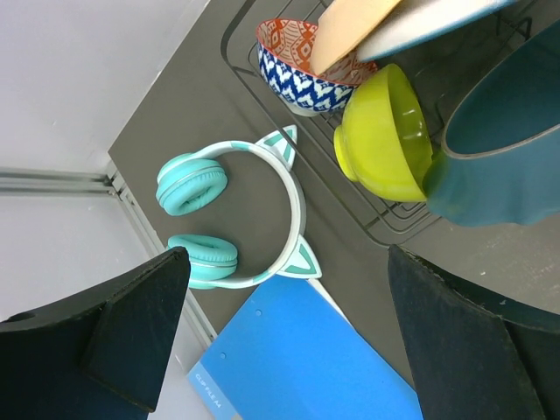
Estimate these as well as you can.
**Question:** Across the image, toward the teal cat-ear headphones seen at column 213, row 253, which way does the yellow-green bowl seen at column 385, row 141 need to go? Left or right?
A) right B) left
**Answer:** B

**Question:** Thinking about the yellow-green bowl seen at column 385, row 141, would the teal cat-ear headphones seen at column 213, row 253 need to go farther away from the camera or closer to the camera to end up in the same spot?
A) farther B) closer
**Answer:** B

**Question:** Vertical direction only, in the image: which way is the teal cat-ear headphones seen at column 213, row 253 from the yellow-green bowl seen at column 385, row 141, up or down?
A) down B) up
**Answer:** A

